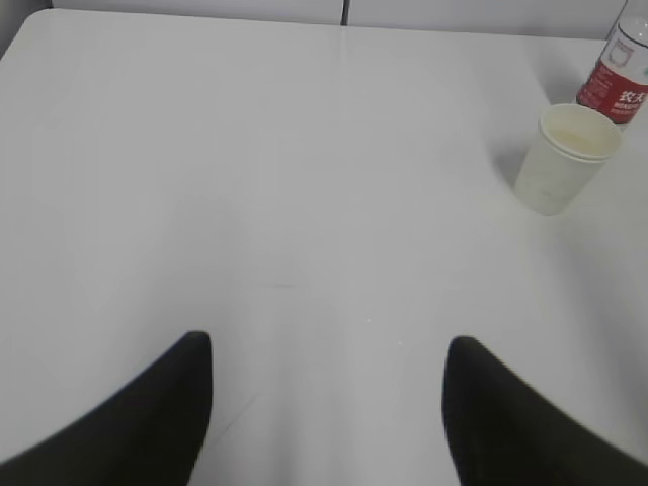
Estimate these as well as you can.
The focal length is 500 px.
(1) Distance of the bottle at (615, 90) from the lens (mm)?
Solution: about 503 millimetres
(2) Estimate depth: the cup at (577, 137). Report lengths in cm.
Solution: about 43.8 centimetres
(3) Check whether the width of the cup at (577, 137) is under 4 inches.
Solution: yes
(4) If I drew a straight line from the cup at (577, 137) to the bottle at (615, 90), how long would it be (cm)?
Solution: about 11.1 centimetres
